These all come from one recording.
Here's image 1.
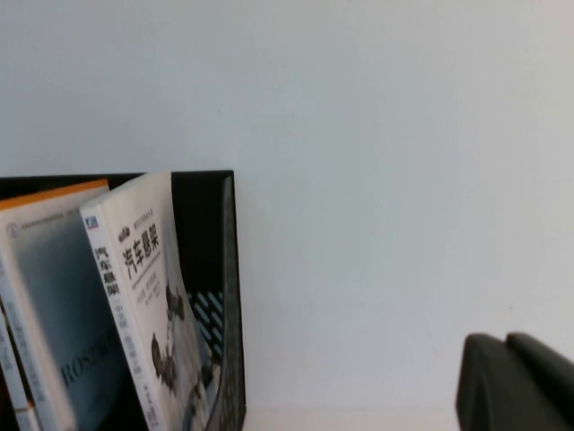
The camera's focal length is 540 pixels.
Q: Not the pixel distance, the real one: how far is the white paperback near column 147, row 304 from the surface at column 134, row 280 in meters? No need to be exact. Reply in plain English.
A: I get 0.03 m.
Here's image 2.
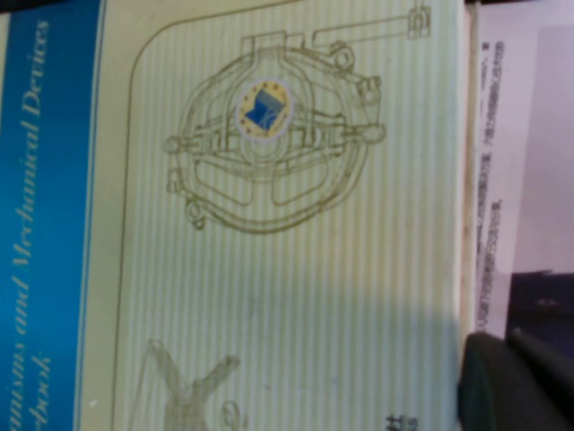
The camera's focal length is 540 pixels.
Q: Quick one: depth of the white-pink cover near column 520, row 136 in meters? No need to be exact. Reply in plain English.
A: About 0.16 m from the camera.
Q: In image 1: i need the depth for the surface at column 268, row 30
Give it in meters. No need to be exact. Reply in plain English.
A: 0.52 m, roughly.
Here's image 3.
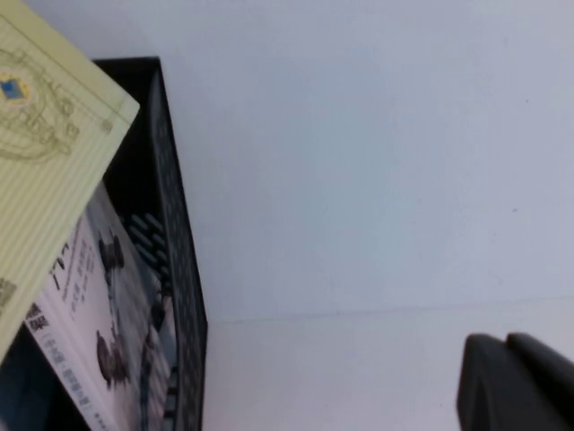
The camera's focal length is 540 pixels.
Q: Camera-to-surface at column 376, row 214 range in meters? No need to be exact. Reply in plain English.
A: Close to 0.49 m.
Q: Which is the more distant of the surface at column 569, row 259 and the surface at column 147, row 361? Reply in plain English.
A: The surface at column 569, row 259.
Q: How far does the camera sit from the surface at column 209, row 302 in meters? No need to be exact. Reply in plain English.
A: Somewhere near 0.54 m.
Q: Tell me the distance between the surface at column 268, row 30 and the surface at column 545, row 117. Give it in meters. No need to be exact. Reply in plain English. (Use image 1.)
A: Best guess: 0.28 m.
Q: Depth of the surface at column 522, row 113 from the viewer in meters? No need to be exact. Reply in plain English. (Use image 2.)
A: That's 0.16 m.
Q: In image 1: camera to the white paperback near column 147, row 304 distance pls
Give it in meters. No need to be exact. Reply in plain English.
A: Roughly 0.45 m.
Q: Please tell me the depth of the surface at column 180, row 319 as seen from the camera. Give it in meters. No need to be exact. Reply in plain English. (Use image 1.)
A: It's roughly 0.54 m from the lens.
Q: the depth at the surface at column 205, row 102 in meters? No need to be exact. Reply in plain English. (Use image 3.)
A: Roughly 0.41 m from the viewpoint.
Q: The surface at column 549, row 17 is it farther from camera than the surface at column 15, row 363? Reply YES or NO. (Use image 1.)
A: YES
